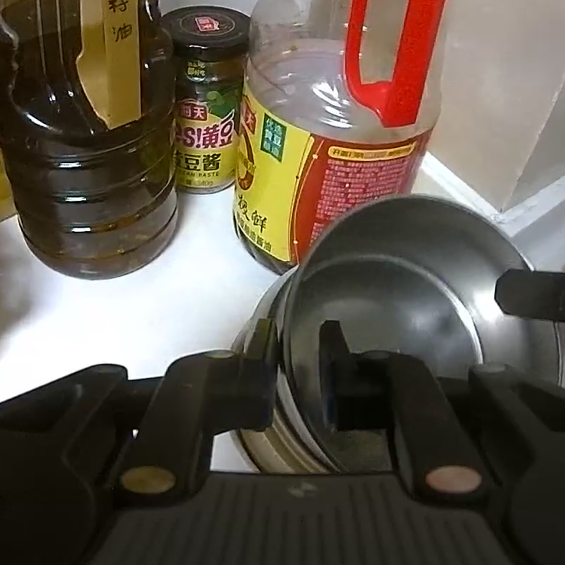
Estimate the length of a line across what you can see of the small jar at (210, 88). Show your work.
True span ≈ 13.1 cm
Endpoints: (204, 6), (219, 191)
Span in pixels = √((219 − 204)² + (191 − 6)²) = 186 px
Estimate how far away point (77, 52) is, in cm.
22.3
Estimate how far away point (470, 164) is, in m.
0.331
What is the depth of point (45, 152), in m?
0.244
